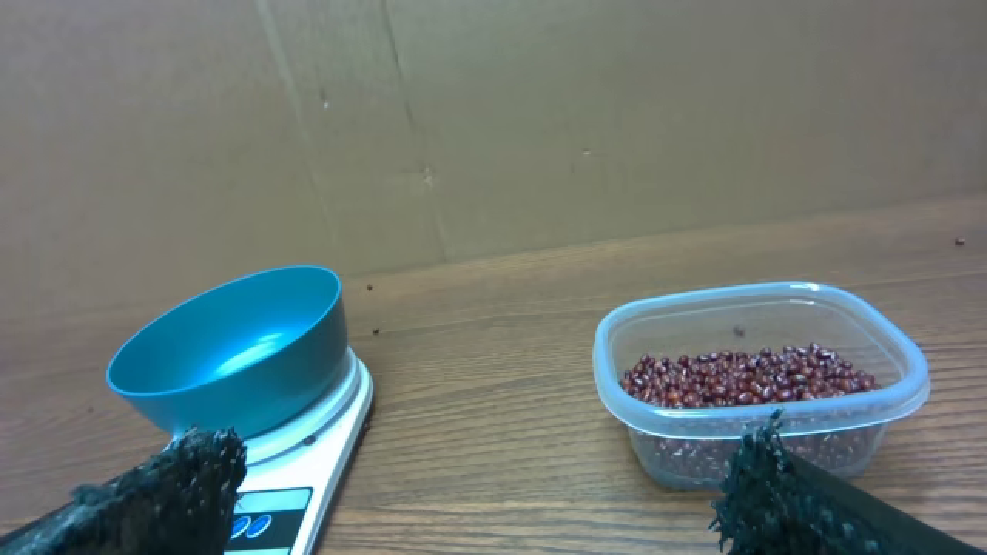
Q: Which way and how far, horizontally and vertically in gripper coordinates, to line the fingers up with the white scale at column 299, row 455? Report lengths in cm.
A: 13.1 cm to the left; 18.3 cm down
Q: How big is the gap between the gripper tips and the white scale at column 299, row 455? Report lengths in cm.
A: 29.2 cm
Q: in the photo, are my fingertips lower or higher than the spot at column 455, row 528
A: higher
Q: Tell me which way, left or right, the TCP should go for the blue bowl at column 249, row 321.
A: left
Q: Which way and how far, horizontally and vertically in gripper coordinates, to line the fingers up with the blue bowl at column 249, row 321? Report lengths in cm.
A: 21.5 cm to the left; 14.9 cm down
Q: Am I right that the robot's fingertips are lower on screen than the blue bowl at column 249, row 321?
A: yes
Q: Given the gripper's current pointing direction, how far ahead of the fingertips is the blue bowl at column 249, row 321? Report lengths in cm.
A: 31.2 cm
